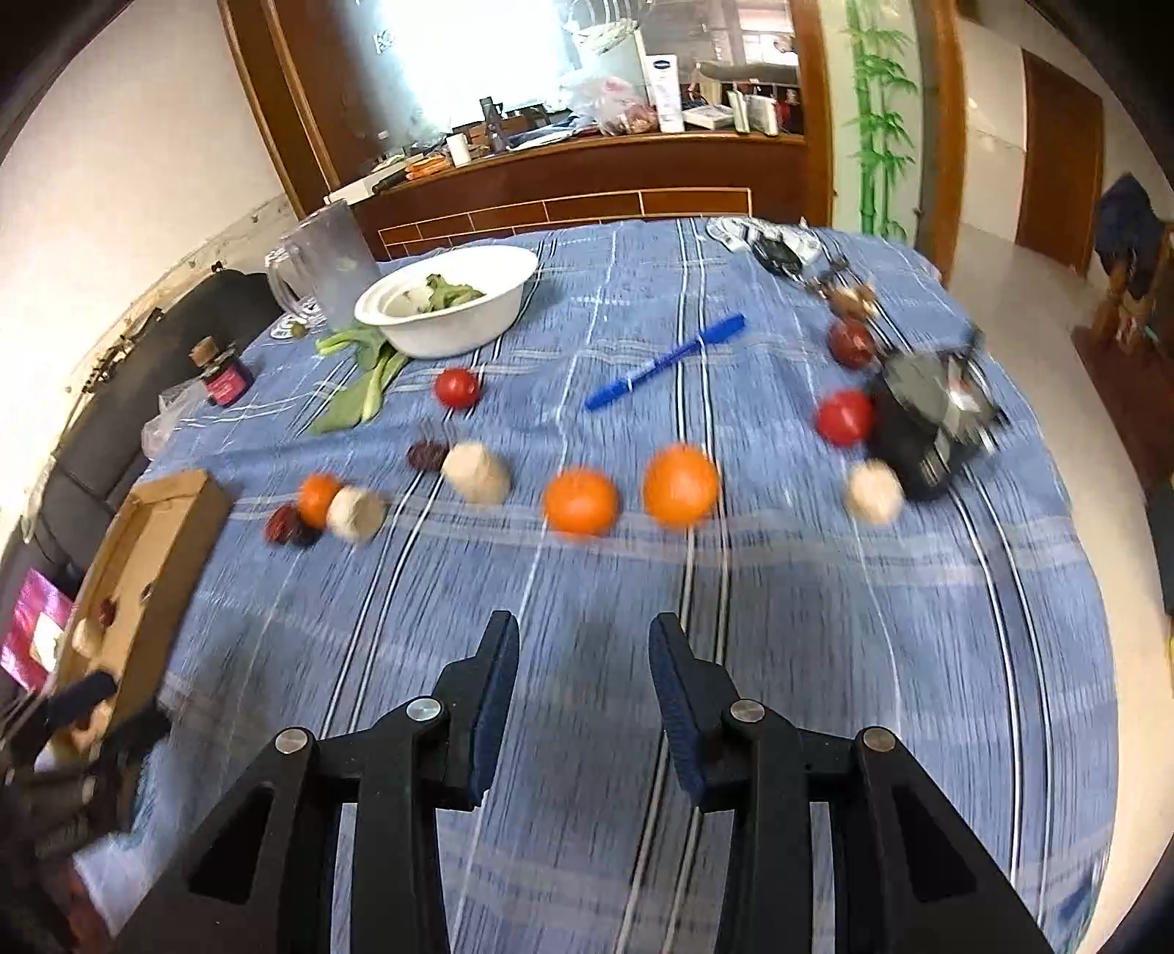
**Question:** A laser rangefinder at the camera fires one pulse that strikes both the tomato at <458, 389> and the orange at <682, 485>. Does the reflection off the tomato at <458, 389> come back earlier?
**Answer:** no

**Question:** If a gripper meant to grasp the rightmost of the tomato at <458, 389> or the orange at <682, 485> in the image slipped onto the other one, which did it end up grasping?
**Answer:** the tomato

